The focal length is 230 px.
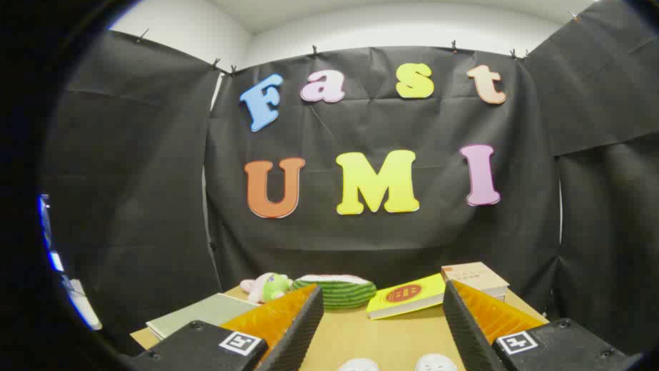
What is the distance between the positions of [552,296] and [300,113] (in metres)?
1.78

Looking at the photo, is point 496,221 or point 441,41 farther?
point 441,41

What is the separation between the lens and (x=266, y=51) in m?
1.61

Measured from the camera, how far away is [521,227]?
0.79 metres

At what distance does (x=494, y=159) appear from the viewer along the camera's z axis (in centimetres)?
86.8

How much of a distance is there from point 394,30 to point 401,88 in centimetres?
71.3

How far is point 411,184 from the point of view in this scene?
38.30 inches

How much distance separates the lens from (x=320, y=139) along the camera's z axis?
1.13 m

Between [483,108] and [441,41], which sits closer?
[483,108]

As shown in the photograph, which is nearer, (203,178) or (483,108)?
(483,108)

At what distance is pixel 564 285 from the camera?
574mm

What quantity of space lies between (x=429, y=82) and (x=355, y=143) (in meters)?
0.55

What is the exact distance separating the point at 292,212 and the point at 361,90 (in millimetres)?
787

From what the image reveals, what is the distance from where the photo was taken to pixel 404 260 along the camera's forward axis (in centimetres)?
91.5

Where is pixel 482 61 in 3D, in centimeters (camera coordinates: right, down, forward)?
(80.5, -85.3, 94.6)

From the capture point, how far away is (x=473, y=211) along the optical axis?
870mm

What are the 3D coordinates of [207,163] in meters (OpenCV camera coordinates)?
(-0.741, -0.161, 1.267)
